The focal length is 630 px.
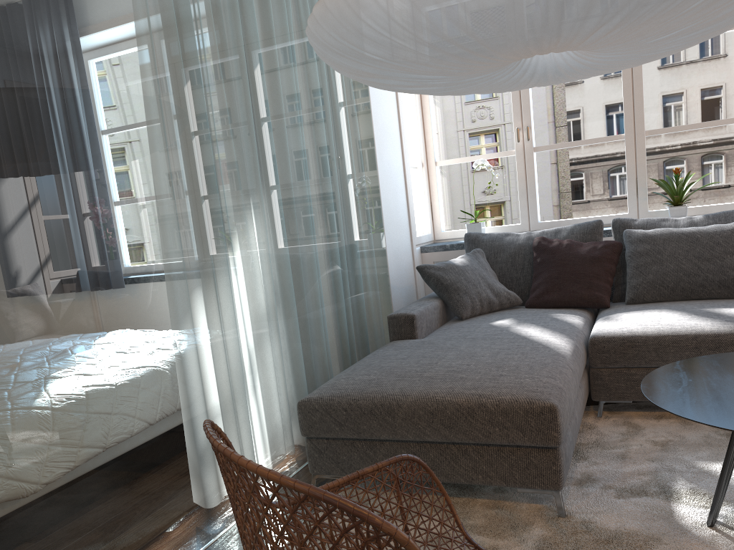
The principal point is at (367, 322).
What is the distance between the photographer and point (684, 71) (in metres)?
50.6

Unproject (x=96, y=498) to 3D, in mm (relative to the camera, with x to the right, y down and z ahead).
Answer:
(-753, 489, 1764)

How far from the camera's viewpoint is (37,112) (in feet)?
5.37

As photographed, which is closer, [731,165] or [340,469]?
[340,469]

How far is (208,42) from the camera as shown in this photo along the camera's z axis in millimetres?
2304

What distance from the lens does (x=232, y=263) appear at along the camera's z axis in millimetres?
2384

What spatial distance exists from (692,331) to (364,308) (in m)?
1.61

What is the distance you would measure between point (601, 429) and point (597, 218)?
1.87 metres

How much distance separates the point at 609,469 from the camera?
7.87 feet

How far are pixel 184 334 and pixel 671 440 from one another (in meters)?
1.98

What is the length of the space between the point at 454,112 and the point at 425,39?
62903 mm

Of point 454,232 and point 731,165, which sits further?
point 731,165

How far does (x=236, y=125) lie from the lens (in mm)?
2440

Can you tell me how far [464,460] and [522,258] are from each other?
1.87 m

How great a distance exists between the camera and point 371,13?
158cm

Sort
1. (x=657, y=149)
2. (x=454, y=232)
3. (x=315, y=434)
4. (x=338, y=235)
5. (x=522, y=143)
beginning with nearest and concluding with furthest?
1. (x=315, y=434)
2. (x=338, y=235)
3. (x=522, y=143)
4. (x=454, y=232)
5. (x=657, y=149)

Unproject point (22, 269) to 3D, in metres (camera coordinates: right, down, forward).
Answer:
(-0.86, -0.13, 1.58)

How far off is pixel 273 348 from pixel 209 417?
1.59 feet

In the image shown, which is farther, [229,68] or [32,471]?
[229,68]

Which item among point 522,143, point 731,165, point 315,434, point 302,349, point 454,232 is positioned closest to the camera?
point 315,434

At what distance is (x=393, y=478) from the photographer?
5.26ft

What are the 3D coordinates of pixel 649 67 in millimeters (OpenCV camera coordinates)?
(23179, -20971, 52091)

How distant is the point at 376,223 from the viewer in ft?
12.1
